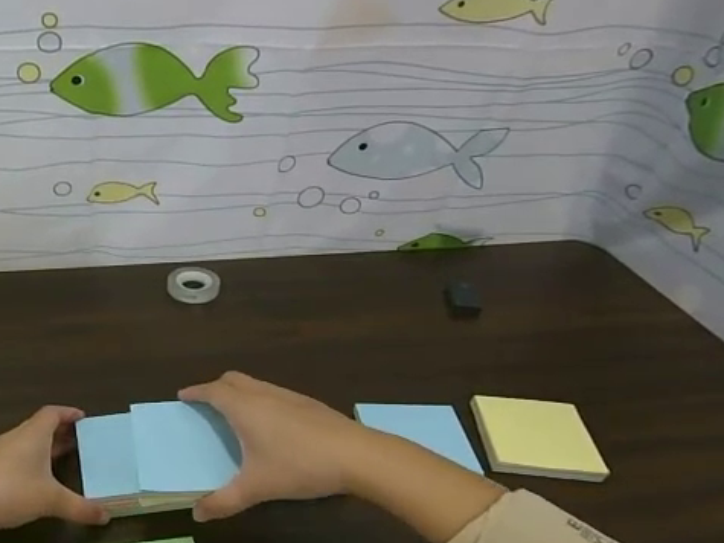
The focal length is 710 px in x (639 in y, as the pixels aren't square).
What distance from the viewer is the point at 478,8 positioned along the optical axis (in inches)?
25.97

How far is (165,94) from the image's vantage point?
0.596 m

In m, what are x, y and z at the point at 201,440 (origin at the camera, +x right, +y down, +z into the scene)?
(-0.095, 0.115, 0.423)

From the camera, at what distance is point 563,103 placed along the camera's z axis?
0.781m

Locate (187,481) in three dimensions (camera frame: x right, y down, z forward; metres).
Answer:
(-0.098, 0.136, 0.395)

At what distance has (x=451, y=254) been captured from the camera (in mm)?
852

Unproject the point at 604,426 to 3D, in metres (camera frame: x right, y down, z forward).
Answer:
(0.176, 0.133, 0.616)

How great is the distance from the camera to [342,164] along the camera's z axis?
0.721 metres

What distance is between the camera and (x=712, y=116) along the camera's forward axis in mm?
754

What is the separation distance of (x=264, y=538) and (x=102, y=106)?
0.400 m

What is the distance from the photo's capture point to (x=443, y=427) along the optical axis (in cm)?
57.6

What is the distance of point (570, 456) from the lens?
575mm

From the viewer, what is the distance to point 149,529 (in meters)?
0.440
